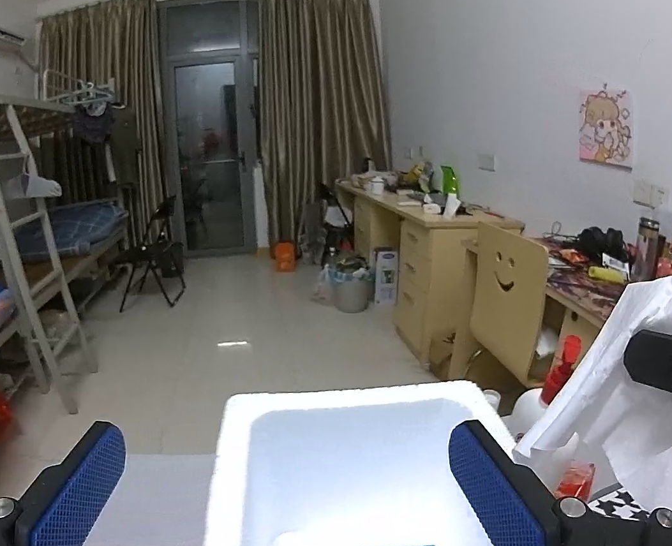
Q1. Please tell me the depth of the spot at pixel (297, 441) as seen from the camera.
A. 0.17m
B. 0.24m
A1. B. 0.24m

Q2. how far away is the spot at pixel (495, 469) from the camera in this shot
A. 0.04m
B. 0.12m
C. 0.08m
D. 0.06m
A2. C. 0.08m

Q3. Along the viewing direction, how far away is the spot at pixel (279, 335)?
A. 2.24m
B. 4.26m
C. 8.10m
D. 15.39m
A3. A. 2.24m

Q4. Could you estimate how far the spot at pixel (37, 24) is from the camera?
A. 9.08m
B. 4.74m
C. 2.48m
A4. C. 2.48m

Q5. Camera-to-spot at pixel (346, 544) range?
A. 0.36m
B. 0.25m
A5. B. 0.25m

Q6. Distance from camera to the spot at pixel (387, 321): does it exceed 2m?
A. No
B. Yes
A6. B. Yes

